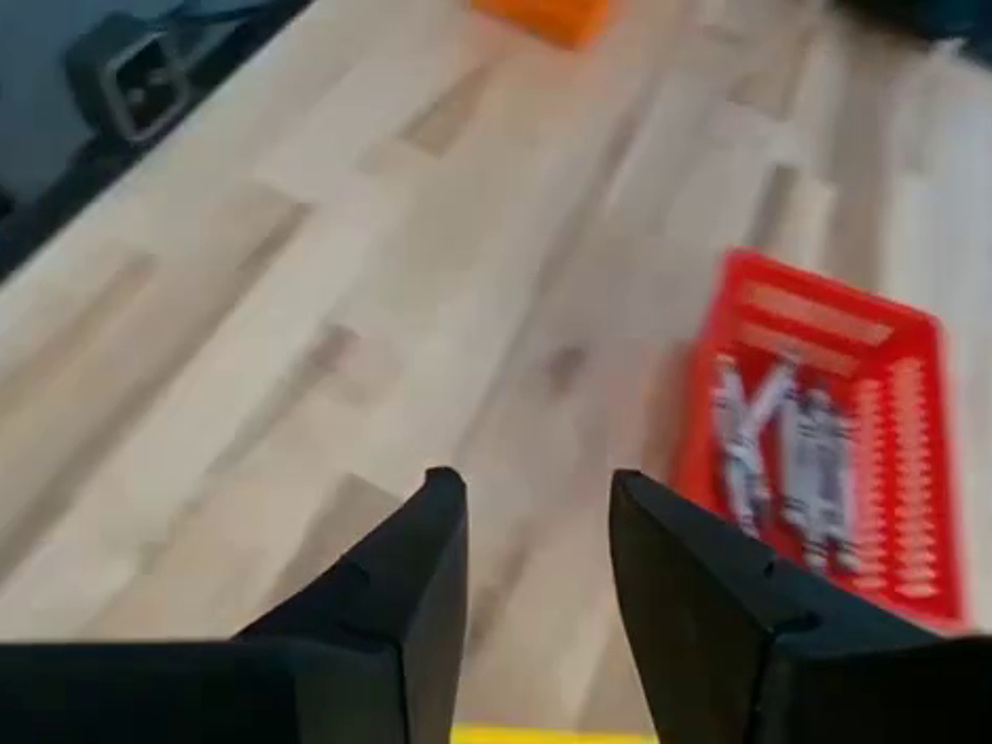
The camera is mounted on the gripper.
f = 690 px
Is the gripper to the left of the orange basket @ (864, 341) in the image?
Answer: yes
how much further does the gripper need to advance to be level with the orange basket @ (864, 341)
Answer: Roughly 9.5in ahead of the tips.
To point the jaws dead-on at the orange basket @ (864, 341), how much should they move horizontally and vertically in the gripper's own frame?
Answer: You'd move 7.2in right and 1.9in down.
